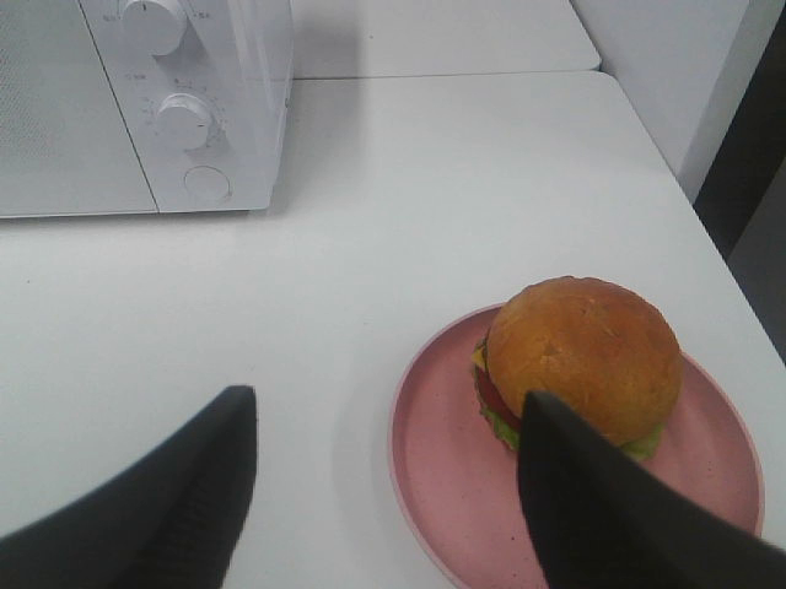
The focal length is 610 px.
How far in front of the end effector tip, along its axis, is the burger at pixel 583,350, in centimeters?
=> About 16.9 centimeters along the axis.
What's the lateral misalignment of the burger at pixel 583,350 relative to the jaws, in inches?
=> From here, 3.9 inches right.
